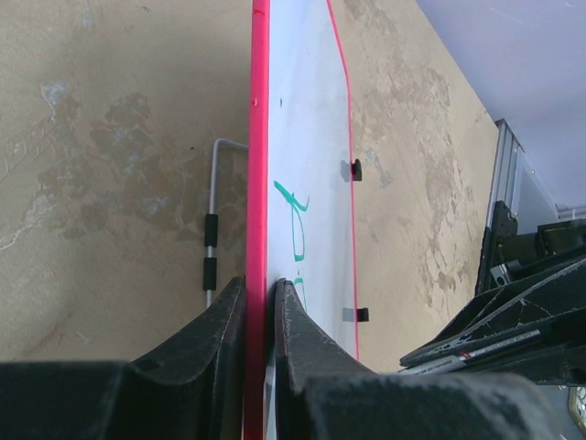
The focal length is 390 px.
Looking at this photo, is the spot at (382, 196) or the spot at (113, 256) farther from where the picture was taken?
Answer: The spot at (382, 196).
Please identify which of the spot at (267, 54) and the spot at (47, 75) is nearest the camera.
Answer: The spot at (267, 54).
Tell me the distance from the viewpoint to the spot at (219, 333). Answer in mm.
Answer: 91 millimeters.
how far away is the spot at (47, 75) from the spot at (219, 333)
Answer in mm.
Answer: 261 millimeters.
